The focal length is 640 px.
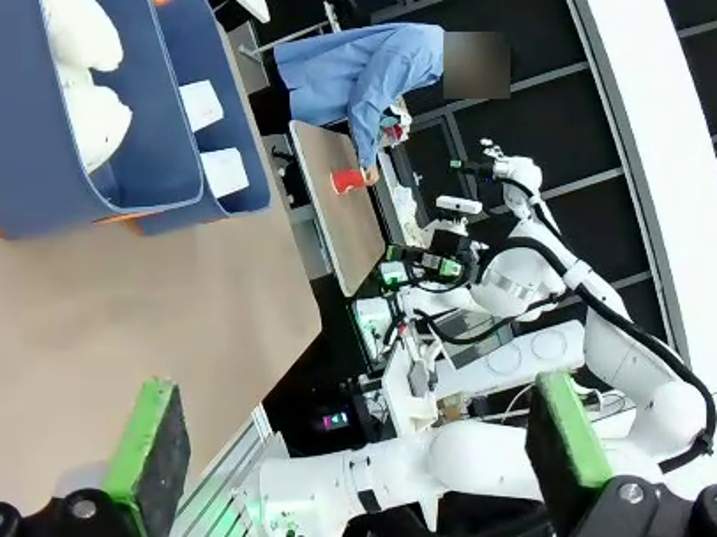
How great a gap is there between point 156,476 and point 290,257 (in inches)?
39.13

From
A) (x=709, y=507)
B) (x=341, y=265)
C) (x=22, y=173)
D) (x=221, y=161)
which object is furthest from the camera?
(x=341, y=265)

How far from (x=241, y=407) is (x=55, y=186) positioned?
0.415 metres

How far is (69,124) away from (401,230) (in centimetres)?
442.8

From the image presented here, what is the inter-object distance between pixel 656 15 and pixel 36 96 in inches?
184.11

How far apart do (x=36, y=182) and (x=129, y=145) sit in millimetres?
193

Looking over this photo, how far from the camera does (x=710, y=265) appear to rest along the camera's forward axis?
13.774 ft

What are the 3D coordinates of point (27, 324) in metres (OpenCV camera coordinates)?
(-0.233, 0.042, 0.410)

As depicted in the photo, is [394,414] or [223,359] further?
[394,414]

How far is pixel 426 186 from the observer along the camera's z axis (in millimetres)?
5190

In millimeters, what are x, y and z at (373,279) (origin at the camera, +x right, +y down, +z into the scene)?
(61, 48, 2625)

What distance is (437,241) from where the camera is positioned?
1.099 meters

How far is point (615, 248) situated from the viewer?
4.770m

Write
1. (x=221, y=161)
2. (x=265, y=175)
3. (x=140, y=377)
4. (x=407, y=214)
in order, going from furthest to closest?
(x=407, y=214) → (x=265, y=175) → (x=221, y=161) → (x=140, y=377)

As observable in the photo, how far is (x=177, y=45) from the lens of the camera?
74.0 centimetres

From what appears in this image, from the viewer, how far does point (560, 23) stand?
4.548 m

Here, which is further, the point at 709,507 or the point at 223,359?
the point at 223,359

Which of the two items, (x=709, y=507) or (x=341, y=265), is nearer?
(x=709, y=507)

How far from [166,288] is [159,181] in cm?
12.6

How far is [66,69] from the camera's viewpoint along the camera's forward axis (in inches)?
17.35

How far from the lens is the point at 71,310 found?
0.466 m

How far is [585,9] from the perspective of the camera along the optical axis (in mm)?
4214

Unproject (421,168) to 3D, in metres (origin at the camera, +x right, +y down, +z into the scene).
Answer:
(0.512, -0.811, 5.164)
